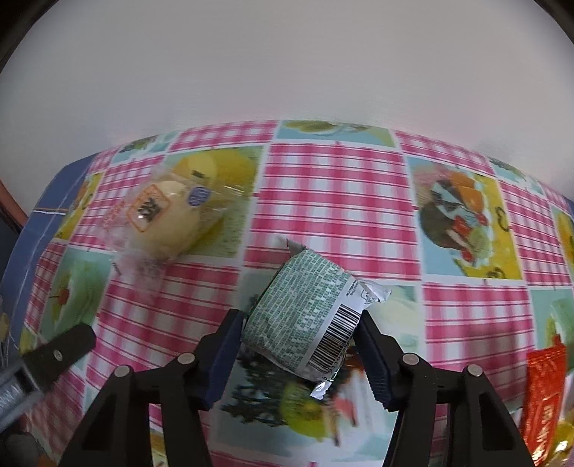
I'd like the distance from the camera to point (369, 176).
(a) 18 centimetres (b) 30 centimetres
(a)
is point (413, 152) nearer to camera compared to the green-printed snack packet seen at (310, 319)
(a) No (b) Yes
(a)
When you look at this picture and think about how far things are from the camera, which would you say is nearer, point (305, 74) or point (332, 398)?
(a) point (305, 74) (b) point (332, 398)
(b)
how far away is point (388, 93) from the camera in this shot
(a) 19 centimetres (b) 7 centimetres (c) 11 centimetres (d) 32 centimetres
(a)
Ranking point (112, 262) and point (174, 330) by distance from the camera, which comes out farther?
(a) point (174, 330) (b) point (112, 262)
(b)
